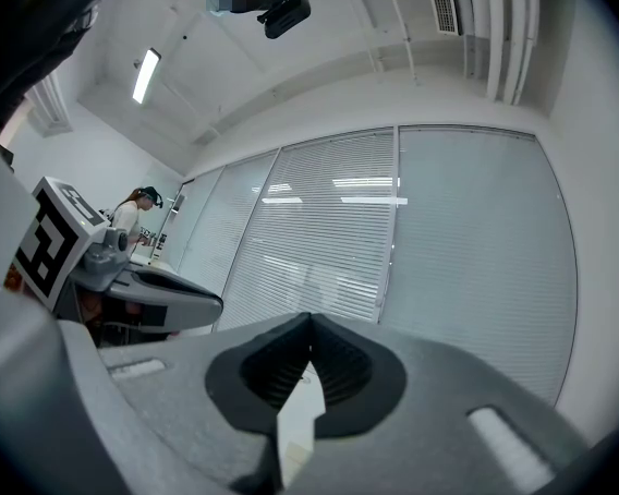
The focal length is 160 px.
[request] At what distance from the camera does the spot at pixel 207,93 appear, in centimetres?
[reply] 173.8 centimetres
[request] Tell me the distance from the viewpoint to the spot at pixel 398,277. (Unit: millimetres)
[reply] 722 millimetres
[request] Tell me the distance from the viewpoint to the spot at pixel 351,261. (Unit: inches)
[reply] 33.4 inches
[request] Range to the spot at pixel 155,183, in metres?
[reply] 2.470 metres
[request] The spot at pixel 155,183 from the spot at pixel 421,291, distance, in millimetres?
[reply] 4338 millimetres
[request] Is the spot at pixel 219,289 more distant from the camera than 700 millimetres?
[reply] yes
